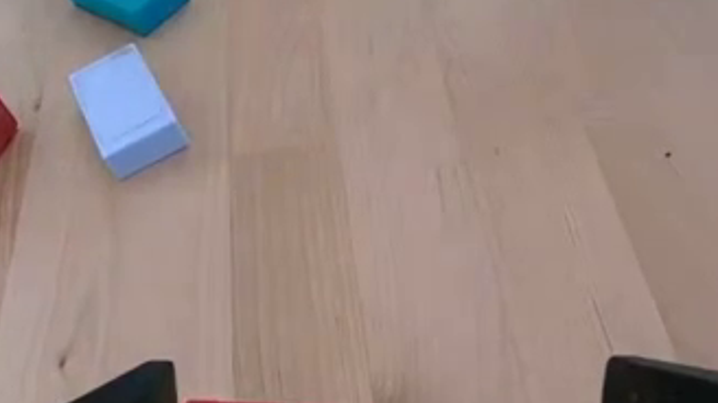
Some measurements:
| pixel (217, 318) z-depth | 0.252m |
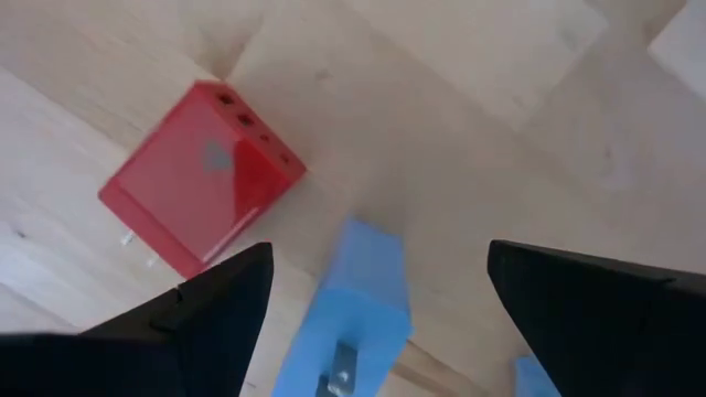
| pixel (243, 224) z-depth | 0.122m |
